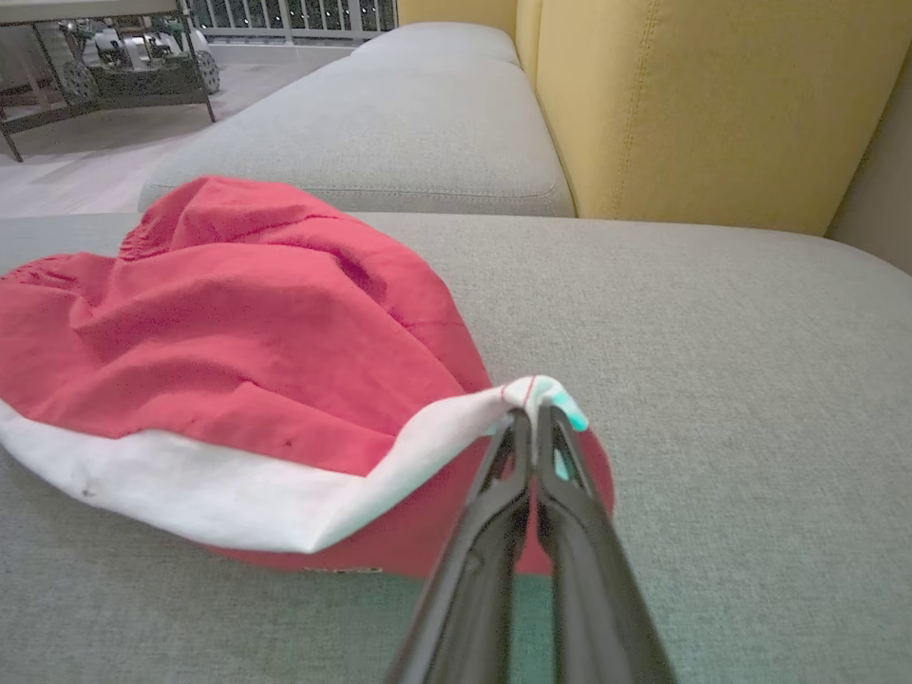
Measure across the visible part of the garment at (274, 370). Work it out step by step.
True span ≈ 12.9 cm
Opposite edges: (187, 537), (354, 219)
Apparent span = √((354 - 187)² + (537 - 219)²) = 359 px
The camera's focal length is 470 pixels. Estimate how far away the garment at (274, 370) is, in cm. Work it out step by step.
Distance = focal length · true span / apparent span = 470 · 12.9 / 359 = 16.9 cm
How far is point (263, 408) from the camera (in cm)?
14.4
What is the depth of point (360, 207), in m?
0.570
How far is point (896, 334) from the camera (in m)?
0.303
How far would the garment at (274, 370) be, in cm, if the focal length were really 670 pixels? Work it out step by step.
Distance = focal length · true span / apparent span = 670 · 12.9 / 359 = 24.1 cm
